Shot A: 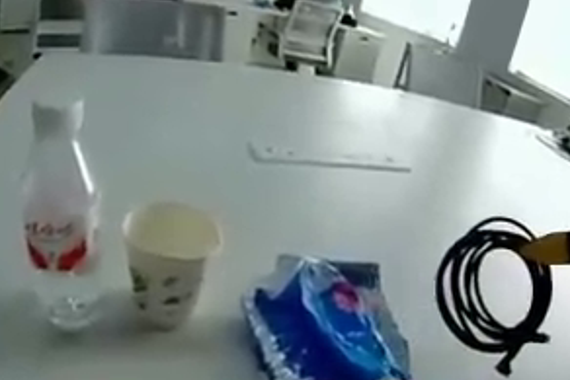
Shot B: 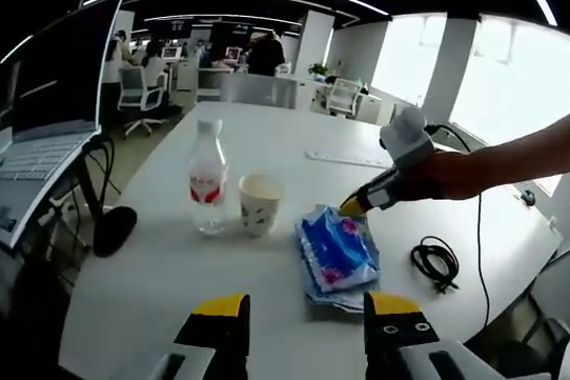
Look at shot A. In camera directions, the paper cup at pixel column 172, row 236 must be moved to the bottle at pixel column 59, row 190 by 2.0 inches left, 1.3 inches up and 3.6 inches back.
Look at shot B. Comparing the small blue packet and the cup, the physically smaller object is the cup.
